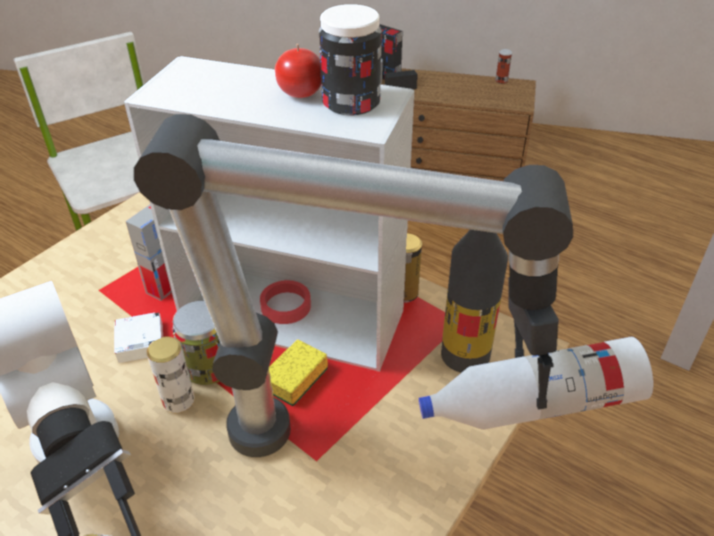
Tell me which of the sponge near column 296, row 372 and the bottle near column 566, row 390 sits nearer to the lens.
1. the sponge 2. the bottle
2
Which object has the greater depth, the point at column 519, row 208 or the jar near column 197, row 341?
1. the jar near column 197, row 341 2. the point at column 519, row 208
1
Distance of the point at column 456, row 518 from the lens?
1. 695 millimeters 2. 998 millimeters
2
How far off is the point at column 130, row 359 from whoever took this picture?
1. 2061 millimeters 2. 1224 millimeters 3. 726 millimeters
2
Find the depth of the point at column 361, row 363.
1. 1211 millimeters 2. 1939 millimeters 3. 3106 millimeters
1
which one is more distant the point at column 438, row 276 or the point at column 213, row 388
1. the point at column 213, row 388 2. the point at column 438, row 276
2
